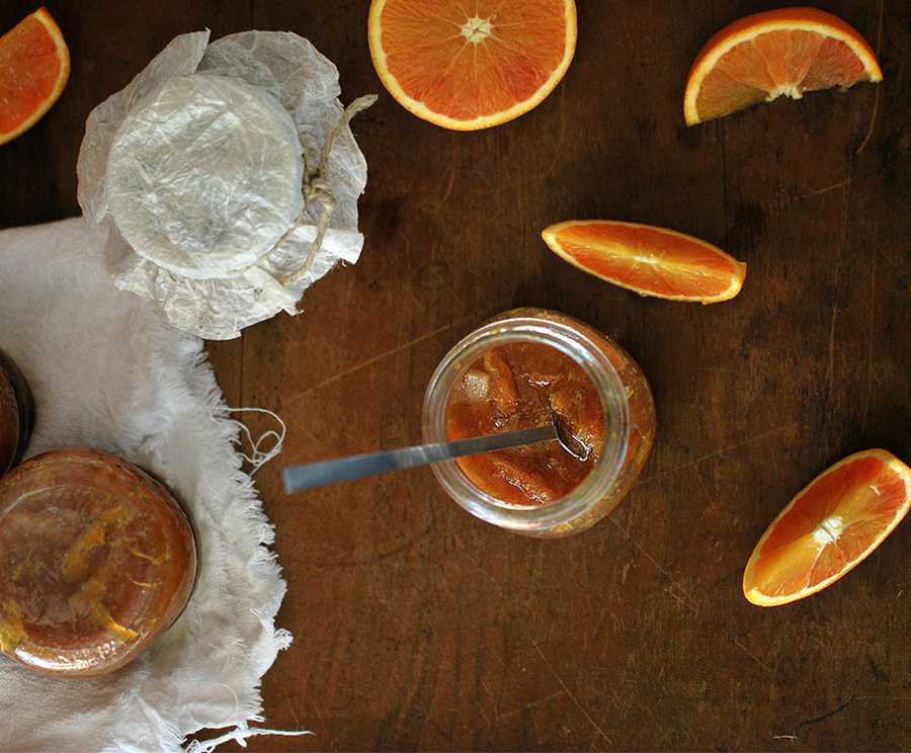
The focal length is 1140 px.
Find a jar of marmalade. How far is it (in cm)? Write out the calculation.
Location: (530, 397)
Edges: (470, 334), (611, 508)
Apparent size = √((611 - 470)² + (508 - 334)²) = 224 px
Physical size ≈ 8.5 cm
Distance from the camera = focal length · physical size / apparent size = 1140 · 8.5 / 224 = 43.3 cm
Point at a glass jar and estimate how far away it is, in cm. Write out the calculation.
Location: (615, 413)
Edges: (490, 320), (607, 512)
Apparent size = √((607 - 490)² + (512 - 320)²) = 225 px
Physical size ≈ 8.4 cm
Distance from the camera = focal length · physical size / apparent size = 1140 · 8.4 / 225 = 42.6 cm
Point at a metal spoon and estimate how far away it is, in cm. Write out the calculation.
Location: (421, 456)
Edges: (281, 478), (570, 435)
Apparent size = √((570 - 281)² + (478 - 435)²) = 292 px
Physical size ≈ 9.6 cm
Distance from the camera = focal length · physical size / apparent size = 1140 · 9.6 / 292 = 37.5 cm
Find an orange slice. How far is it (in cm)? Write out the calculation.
Location: (648, 260)
Edges: (541, 234), (741, 282)
Apparent size = √((741 - 541)² + (282 - 234)²) = 206 px
Physical size ≈ 8.3 cm
Distance from the camera = focal length · physical size / apparent size = 1140 · 8.3 / 206 = 45.9 cm
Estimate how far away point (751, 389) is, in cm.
46.8
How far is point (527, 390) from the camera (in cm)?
43.2
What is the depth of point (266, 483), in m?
0.489
